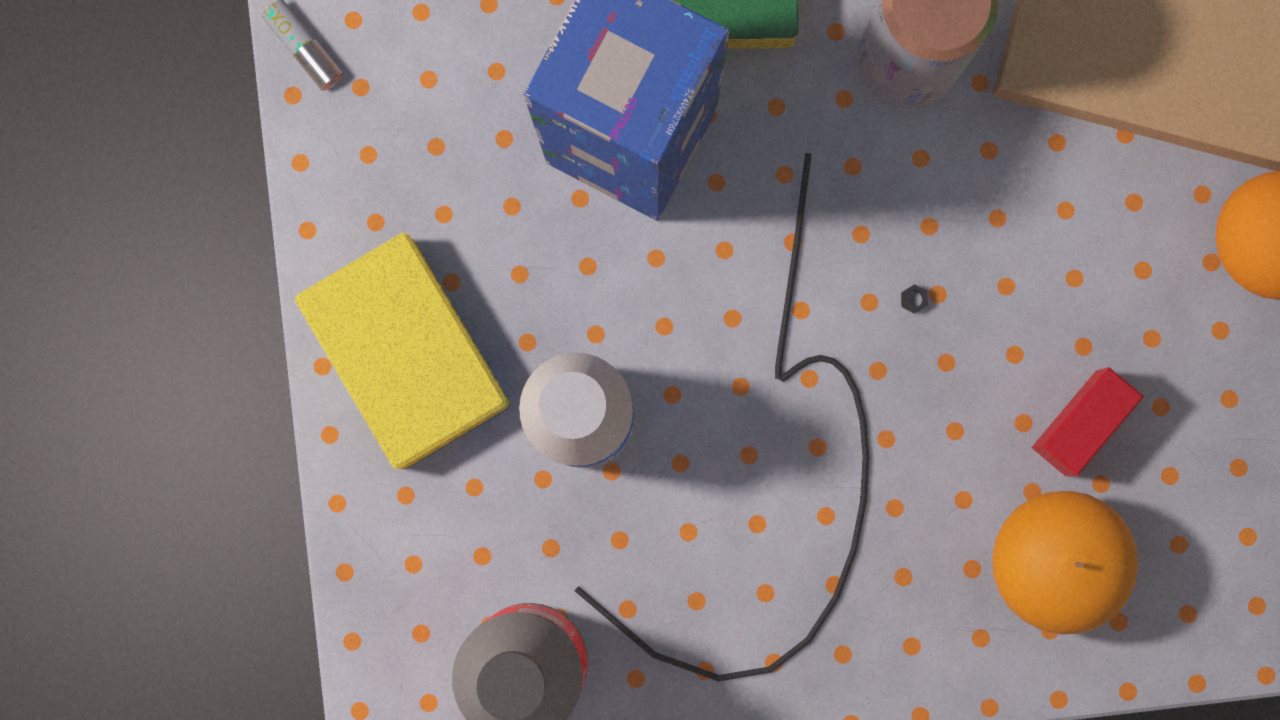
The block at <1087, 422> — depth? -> 1104 millimeters
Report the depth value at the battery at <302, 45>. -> 1140 millimeters
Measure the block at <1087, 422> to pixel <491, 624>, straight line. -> 312 millimeters
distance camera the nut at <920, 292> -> 1138 millimeters
